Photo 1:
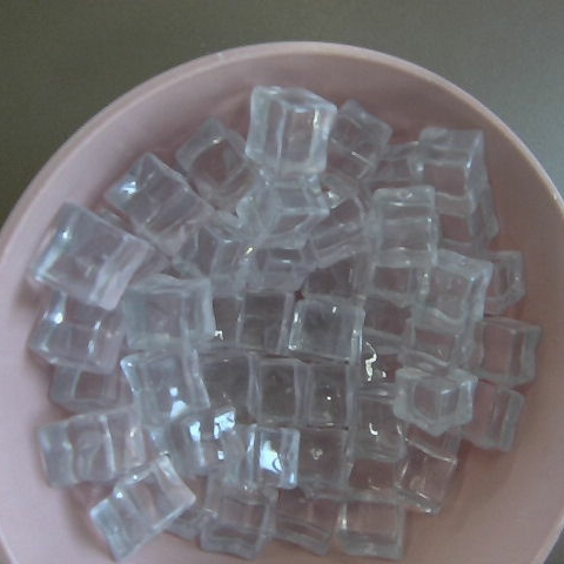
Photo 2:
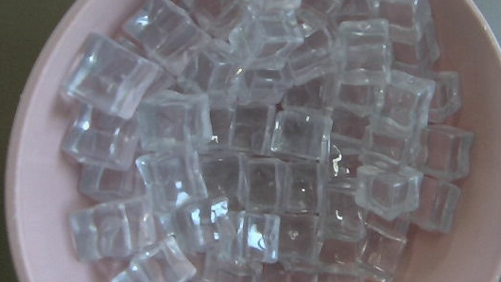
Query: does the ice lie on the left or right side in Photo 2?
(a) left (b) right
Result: (a) left
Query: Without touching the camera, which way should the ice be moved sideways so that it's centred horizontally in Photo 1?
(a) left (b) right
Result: (b) right
